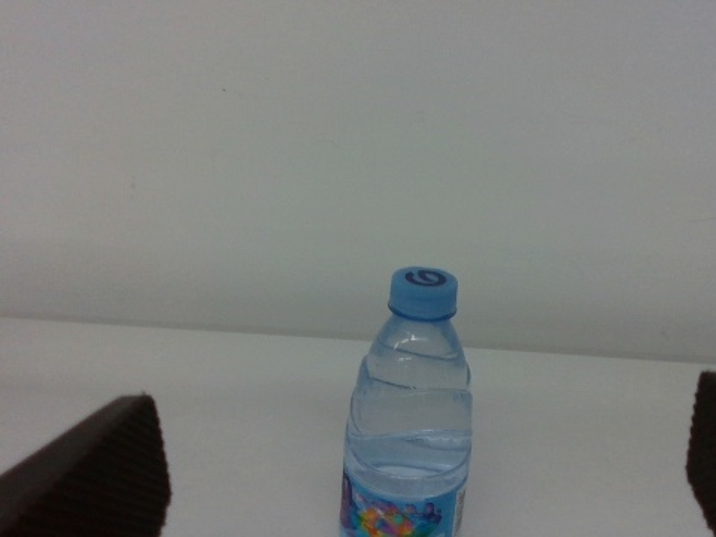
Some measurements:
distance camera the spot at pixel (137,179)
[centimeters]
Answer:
The spot at pixel (137,179) sits about 63 cm away.
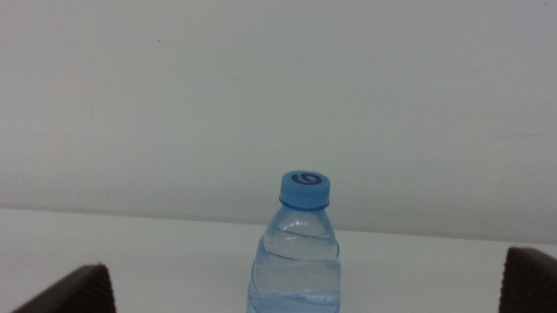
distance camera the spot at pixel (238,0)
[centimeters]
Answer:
The spot at pixel (238,0) sits about 58 cm away.
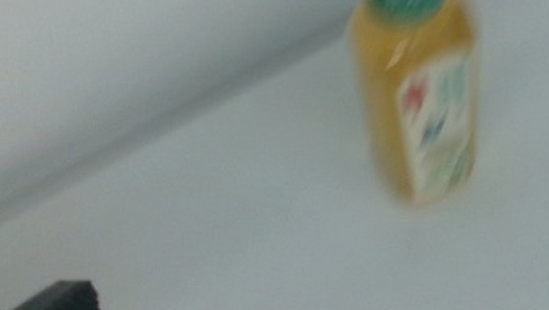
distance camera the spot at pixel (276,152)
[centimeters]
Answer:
The spot at pixel (276,152) sits about 53 cm away.
